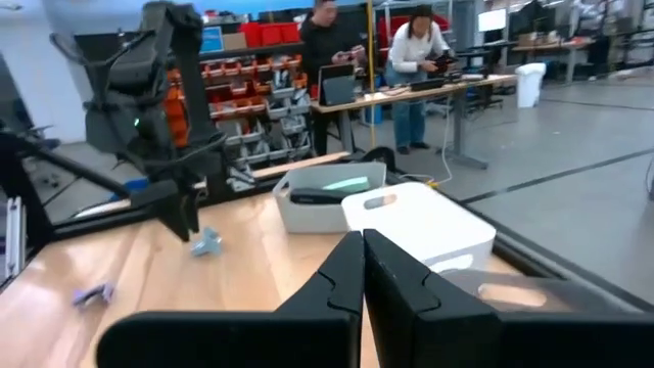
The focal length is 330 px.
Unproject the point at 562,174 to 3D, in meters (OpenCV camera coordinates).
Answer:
(1.828, -0.096, 2.568)

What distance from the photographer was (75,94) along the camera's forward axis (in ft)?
14.120

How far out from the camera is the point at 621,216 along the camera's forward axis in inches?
76.57

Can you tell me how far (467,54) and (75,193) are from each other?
5017 mm

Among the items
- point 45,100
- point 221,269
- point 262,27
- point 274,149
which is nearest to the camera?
point 221,269

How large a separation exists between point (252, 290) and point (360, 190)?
0.908ft

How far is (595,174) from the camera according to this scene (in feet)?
8.160

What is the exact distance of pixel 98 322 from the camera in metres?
0.436

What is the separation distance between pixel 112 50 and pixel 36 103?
53.80 inches

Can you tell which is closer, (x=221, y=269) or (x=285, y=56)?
(x=221, y=269)

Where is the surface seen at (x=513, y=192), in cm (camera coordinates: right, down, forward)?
(134.2, 4.4, 239.3)

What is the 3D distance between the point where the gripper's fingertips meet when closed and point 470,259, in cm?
30.1

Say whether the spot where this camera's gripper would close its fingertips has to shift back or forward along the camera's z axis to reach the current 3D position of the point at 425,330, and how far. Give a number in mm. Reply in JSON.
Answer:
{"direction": "back", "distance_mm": 55}

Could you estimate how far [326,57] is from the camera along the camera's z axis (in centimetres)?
233.9

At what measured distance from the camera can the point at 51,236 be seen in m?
0.680

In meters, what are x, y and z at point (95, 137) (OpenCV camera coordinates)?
(-0.292, -0.062, 0.413)

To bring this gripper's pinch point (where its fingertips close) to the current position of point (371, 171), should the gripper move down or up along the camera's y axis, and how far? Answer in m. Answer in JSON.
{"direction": "up", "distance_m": 0.048}

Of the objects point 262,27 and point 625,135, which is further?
point 625,135

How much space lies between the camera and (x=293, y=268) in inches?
19.59

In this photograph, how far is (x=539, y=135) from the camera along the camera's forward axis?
11.395ft

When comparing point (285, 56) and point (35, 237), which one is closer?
point (35, 237)

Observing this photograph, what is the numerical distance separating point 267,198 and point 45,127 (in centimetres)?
509.6

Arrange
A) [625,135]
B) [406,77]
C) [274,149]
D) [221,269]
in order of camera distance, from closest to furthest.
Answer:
[221,269]
[274,149]
[406,77]
[625,135]

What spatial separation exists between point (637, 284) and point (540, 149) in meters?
1.922

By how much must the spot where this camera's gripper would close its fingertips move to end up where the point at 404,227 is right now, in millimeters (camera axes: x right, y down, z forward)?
(111, 47, 422)

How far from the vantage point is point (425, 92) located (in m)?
2.537

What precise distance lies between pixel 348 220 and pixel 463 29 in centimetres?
514.8
